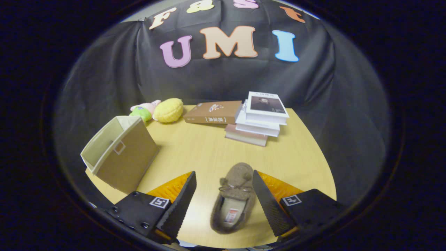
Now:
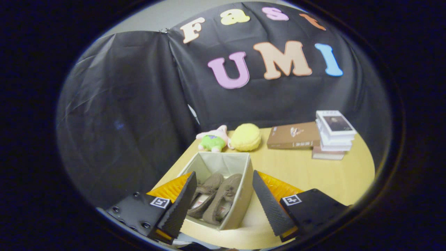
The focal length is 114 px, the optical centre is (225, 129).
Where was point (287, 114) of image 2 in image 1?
[223, 95]
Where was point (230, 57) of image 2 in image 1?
[178, 40]
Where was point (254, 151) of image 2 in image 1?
[172, 123]
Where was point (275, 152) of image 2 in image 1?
[190, 126]
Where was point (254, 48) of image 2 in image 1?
[201, 32]
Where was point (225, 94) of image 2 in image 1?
[169, 73]
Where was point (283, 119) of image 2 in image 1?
[219, 99]
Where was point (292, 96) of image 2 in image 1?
[230, 76]
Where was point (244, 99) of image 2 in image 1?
[184, 78]
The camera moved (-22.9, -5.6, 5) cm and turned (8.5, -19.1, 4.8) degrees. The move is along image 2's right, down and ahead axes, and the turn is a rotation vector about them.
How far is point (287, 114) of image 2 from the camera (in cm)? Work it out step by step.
Match in image 1: (223, 95)
Lens distortion: too large to triangulate
Depth ≈ 78.1 cm
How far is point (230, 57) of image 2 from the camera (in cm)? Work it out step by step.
Match in image 1: (178, 40)
Lens distortion: too large to triangulate
Depth ≈ 68.3 cm
